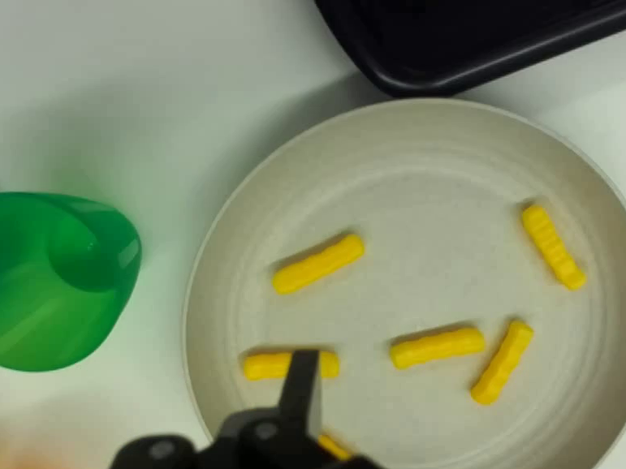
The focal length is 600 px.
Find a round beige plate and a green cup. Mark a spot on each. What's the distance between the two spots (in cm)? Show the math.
Round beige plate: at (416, 173), depth: about 31.8 cm
Green cup: at (33, 262), depth: about 31.4 cm
Difference across the image: about 20.8 cm
Depth difference = 31.8 - 31.4 = 0.4 cm
Straight-line distance = sqrt(difference across the image^2 + depth difference^2) = sqrt(20.8^2 + 0.4^2) = 20.8 cm
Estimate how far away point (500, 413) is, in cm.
36.1
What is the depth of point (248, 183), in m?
0.288
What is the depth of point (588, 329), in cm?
34.4
